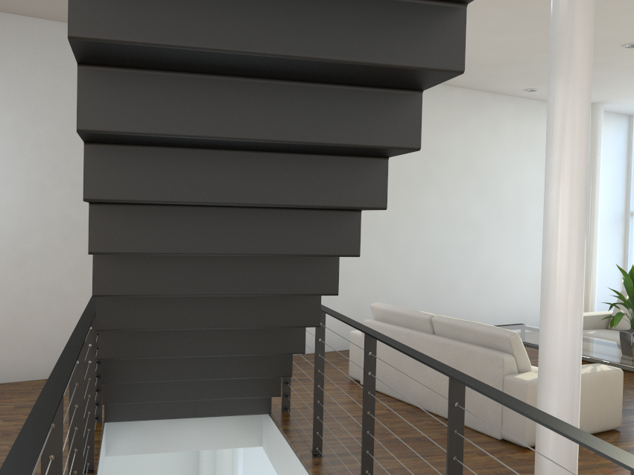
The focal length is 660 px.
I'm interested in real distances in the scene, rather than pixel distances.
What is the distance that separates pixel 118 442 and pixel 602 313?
4256 millimetres

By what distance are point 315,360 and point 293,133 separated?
1.63 meters

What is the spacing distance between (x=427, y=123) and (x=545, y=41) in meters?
1.60

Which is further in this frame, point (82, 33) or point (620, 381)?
point (620, 381)

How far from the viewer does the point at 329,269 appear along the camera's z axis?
2.58 m

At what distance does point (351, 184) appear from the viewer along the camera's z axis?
207cm

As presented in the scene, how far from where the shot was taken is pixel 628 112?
742cm

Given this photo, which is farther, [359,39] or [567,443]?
[567,443]

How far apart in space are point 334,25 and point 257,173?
591 mm

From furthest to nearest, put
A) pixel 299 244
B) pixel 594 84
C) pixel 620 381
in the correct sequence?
pixel 594 84 → pixel 620 381 → pixel 299 244

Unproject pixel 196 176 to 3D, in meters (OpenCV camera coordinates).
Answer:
(-0.36, -0.18, 1.94)

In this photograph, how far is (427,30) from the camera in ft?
5.23

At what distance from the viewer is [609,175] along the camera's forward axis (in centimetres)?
750

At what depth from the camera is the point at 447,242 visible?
6271mm

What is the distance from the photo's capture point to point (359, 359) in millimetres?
4551

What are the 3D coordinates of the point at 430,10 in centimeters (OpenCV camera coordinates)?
(27, -55, 160)

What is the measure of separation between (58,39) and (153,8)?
11.1 feet

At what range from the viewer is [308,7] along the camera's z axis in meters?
1.51

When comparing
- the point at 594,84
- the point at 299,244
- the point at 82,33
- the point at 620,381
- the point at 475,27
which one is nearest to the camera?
the point at 82,33

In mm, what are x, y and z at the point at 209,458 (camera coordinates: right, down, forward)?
(-842, 1733, 5169)

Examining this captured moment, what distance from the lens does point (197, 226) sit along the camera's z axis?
219 centimetres

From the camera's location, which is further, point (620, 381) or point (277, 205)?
point (620, 381)

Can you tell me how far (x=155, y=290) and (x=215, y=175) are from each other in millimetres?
650
